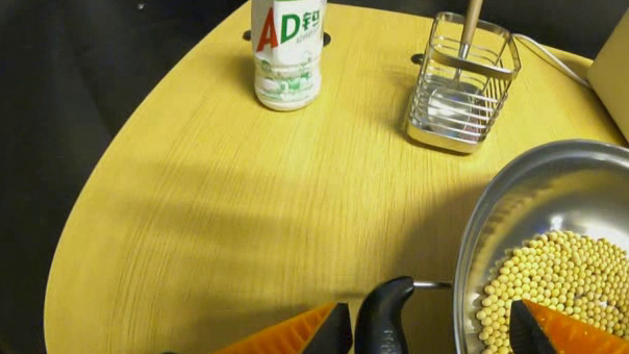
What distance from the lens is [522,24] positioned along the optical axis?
51.1cm

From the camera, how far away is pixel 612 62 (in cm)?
30.8

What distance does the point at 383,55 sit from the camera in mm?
382

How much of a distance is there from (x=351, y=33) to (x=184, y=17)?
1.127ft

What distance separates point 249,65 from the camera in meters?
0.356

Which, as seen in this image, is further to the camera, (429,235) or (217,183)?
(217,183)

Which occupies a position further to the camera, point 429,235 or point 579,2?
point 579,2

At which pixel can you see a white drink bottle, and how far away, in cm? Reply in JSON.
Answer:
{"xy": [291, 14], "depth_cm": 22.3}

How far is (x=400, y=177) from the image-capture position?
262 millimetres

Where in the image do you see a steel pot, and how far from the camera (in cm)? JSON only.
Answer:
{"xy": [598, 193], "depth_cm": 20.3}

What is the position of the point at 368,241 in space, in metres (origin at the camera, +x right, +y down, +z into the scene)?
(0.035, 0.050, 0.226)

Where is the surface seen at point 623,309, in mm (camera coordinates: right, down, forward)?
(223, 130, 160)

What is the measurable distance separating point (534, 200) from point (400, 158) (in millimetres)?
116

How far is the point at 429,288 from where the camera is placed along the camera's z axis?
197mm

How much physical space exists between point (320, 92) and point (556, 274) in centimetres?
28.3

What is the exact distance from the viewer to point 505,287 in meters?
0.190

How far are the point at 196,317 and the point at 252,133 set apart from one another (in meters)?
0.174

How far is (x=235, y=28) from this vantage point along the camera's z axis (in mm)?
414

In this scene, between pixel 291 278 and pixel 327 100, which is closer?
pixel 291 278

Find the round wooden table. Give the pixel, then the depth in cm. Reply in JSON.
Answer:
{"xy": [201, 193], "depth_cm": 25.0}

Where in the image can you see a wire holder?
(462,83)
